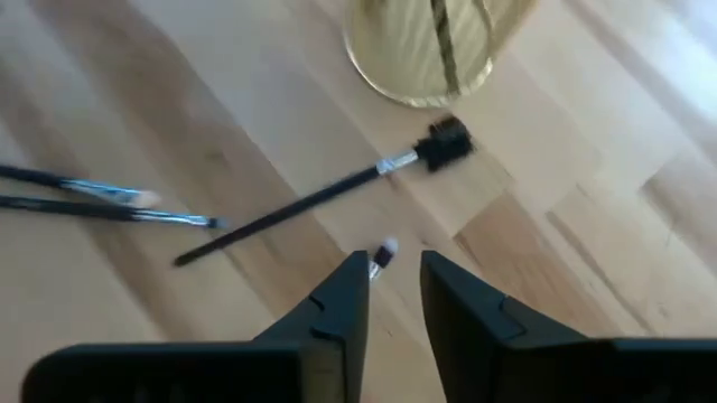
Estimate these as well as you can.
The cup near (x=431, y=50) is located 11.6 cm from the end effector's fingertips.
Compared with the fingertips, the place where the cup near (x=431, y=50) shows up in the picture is higher.
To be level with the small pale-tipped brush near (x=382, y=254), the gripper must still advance 5.6 cm.
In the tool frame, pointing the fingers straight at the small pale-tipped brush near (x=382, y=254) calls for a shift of 0.3 cm left and 2.7 cm down.
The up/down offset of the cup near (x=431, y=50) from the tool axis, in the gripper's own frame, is 6.3 cm up.
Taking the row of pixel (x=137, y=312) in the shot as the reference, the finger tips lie above it.
